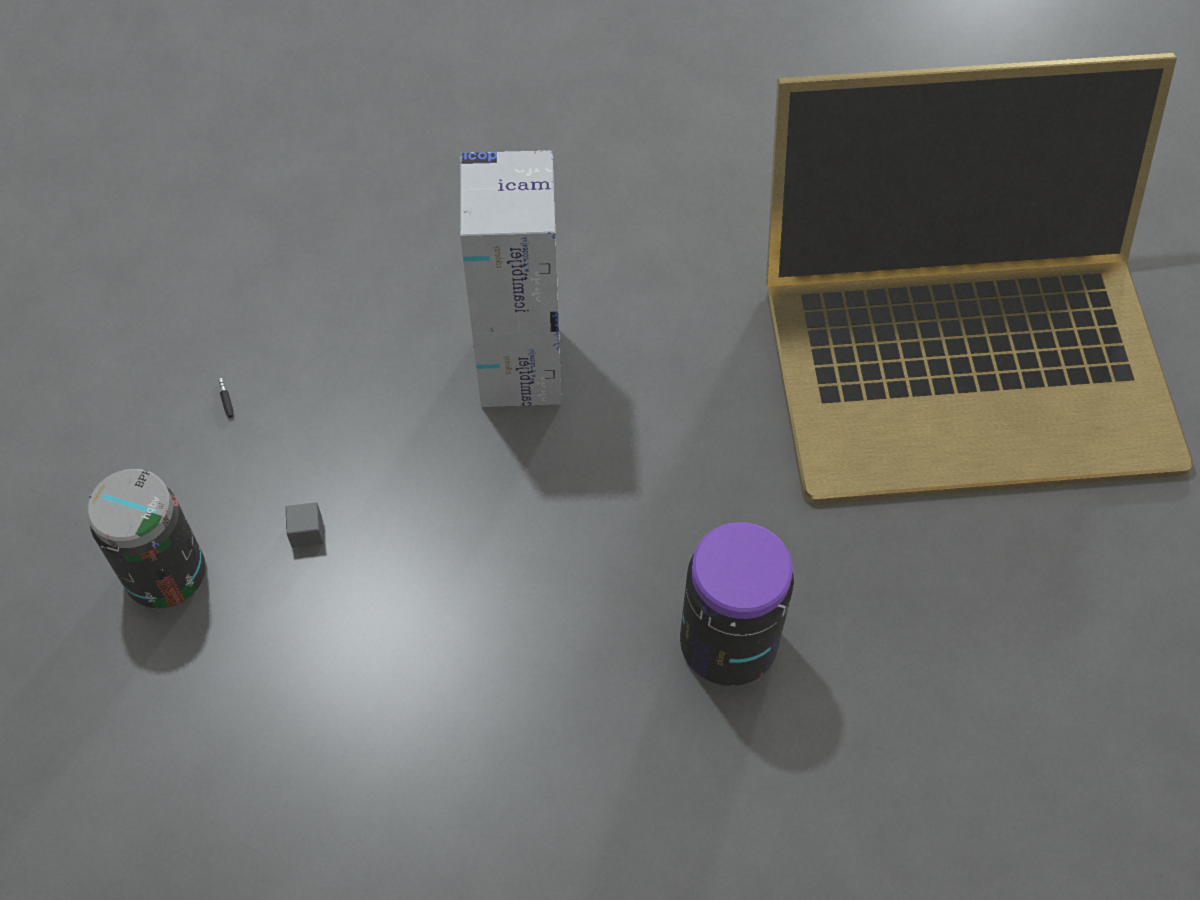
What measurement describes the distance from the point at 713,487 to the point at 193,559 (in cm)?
41.0

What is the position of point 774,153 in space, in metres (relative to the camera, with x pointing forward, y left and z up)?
(1.239, -0.141, 0.240)

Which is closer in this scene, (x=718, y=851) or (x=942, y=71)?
(x=718, y=851)

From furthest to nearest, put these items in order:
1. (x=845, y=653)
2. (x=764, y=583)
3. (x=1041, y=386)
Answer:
(x=1041, y=386)
(x=845, y=653)
(x=764, y=583)

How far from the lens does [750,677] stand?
1.134m

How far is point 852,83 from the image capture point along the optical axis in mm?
1200

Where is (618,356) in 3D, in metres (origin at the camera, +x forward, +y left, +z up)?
(1.299, -0.016, 0.079)

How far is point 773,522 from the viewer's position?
1.218 metres

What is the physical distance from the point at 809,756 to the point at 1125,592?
287 mm

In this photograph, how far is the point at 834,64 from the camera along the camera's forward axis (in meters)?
1.473

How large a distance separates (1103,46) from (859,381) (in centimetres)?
48.2

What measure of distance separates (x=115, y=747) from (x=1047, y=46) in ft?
3.483

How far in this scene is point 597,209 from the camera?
1.381 metres

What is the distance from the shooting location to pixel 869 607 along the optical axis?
46.47 inches

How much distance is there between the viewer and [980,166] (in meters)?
1.260

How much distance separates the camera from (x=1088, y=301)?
1315 millimetres

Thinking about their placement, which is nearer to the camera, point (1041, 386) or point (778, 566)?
point (778, 566)
